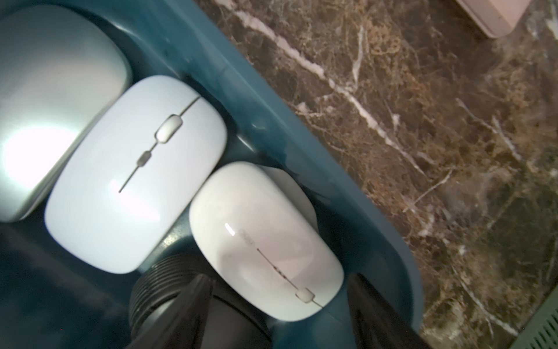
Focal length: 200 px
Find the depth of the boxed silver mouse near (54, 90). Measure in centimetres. I'd estimate 9.4 cm.
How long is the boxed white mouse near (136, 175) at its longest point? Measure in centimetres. Approximately 10.8 cm.
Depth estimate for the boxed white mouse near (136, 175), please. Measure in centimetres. Roughly 10.0 cm from the viewpoint.
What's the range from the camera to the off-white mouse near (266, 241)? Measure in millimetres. It's roughly 105 mm from the lens.
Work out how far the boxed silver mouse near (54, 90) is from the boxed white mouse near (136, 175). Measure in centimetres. My estimate is 5.2 cm.
